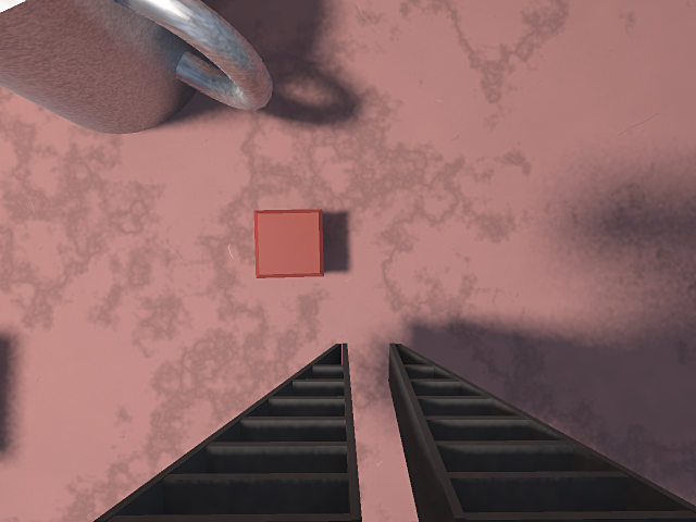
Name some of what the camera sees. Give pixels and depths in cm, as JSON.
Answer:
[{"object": "cube", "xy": [288, 243], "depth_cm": 18.6}]

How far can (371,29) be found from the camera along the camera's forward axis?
8.28 inches

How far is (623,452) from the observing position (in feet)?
0.734

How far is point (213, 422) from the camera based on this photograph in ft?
0.693

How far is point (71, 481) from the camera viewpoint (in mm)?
208

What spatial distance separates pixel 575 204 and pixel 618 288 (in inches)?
1.59

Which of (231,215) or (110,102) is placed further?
(231,215)

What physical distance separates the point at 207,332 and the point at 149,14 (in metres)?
0.124

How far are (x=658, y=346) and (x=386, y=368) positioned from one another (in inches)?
4.65

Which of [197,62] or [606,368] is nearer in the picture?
[197,62]

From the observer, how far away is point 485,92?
21.4 cm

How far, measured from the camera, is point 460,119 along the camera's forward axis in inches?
8.42

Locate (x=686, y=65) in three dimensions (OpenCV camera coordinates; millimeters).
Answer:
(144, -83, 220)

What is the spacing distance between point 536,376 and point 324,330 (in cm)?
9.2

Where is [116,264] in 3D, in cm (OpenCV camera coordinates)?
(-9.2, 0.2, 20.6)

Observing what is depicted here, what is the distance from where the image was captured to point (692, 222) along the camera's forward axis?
8.75 inches

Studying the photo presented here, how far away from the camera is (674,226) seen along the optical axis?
222 mm
